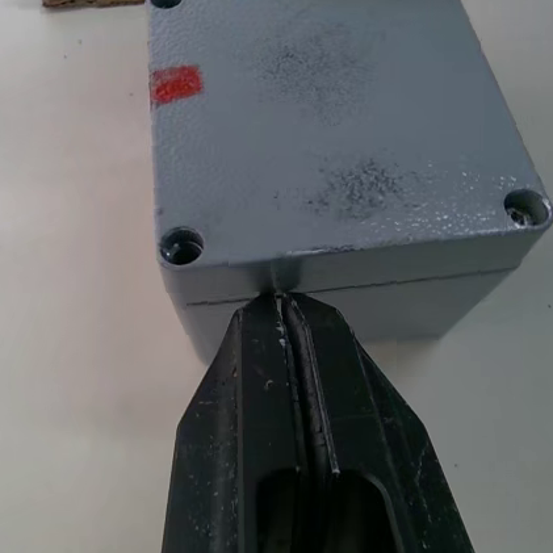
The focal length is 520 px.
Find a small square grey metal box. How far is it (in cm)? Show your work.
Position in the image: (343, 163)
Edge pixels: (155, 175), (519, 138)
Size in the image = √((519 - 155)² + (175 - 138)²) = 366 px
Real size ≈ 6.4 cm
Depth = focal length · real size / size in the image = 520 · 6.4 / 366 = 9.1 cm
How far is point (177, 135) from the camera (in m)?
0.09
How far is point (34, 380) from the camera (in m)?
0.12
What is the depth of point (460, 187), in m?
0.09
